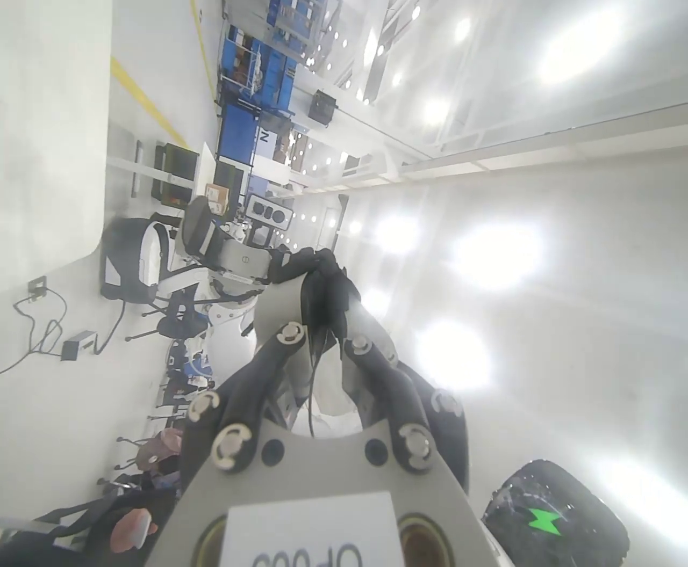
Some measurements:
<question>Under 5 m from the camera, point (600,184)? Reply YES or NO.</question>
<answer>YES</answer>
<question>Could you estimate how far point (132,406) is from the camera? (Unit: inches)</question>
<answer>Roughly 120.3 in</answer>
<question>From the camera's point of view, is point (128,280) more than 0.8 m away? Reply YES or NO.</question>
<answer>YES</answer>
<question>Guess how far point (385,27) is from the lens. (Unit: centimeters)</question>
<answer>Roughly 506.4 cm</answer>
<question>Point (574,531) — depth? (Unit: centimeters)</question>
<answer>Roughly 40.4 cm</answer>
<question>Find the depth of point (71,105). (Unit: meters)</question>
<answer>Roughly 0.313 m</answer>
